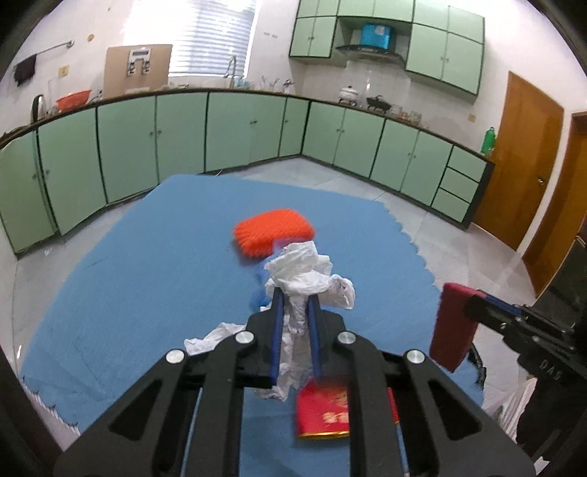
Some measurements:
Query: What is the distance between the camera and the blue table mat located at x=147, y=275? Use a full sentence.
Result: The estimated depth of the blue table mat located at x=147, y=275 from the camera is 24.5 cm.
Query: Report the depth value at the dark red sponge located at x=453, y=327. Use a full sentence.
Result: Seen from the camera, the dark red sponge located at x=453, y=327 lies at a depth of 14.0 cm.
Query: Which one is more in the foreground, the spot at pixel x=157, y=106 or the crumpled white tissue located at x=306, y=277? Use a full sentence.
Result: Between the spot at pixel x=157, y=106 and the crumpled white tissue located at x=306, y=277, the one closer to the camera is the crumpled white tissue located at x=306, y=277.
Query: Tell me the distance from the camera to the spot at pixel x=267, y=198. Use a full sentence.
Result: The spot at pixel x=267, y=198 sits 46.2 cm from the camera.
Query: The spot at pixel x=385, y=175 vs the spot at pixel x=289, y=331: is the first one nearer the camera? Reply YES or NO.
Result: NO
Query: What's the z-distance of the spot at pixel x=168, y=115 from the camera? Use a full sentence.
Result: From the lens, the spot at pixel x=168, y=115 is about 120.2 cm away.
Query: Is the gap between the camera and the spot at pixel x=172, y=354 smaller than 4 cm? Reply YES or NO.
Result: NO
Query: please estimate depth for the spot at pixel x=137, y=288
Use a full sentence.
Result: The scene depth at the spot at pixel x=137, y=288 is 22.5 cm.
